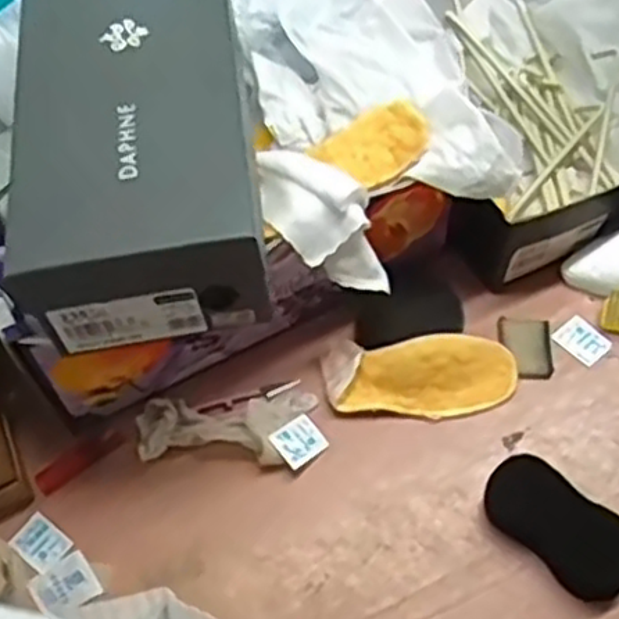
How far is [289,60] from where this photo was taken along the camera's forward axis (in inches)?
30.31

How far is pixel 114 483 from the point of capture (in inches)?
28.60

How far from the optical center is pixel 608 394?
29.51 inches

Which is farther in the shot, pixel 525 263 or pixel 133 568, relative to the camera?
pixel 525 263

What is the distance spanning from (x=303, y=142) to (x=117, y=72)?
0.538ft

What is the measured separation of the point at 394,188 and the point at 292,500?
0.267m

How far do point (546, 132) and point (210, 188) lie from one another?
1.419 feet

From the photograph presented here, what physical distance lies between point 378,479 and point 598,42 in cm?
48.3

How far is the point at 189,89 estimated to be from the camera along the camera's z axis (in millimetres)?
629

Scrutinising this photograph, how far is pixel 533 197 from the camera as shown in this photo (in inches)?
33.95

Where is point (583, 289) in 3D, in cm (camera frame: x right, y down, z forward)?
(25.5, -1.7, 81.2)

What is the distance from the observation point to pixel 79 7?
0.706m

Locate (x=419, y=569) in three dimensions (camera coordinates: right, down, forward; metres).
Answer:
(0.088, 0.209, 0.678)

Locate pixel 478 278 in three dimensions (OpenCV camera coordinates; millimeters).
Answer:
(158, -28, 822)

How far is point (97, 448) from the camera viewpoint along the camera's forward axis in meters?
0.767

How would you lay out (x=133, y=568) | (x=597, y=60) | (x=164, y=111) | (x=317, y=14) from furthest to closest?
(x=597, y=60)
(x=317, y=14)
(x=133, y=568)
(x=164, y=111)

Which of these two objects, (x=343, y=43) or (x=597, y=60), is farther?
(x=597, y=60)

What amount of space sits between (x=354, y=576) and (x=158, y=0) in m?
0.469

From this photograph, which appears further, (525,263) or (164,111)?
(525,263)

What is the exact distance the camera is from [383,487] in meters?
0.715

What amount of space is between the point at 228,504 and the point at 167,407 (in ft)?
0.345

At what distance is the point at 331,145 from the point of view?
72.5 cm

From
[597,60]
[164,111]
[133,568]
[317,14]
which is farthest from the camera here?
[597,60]
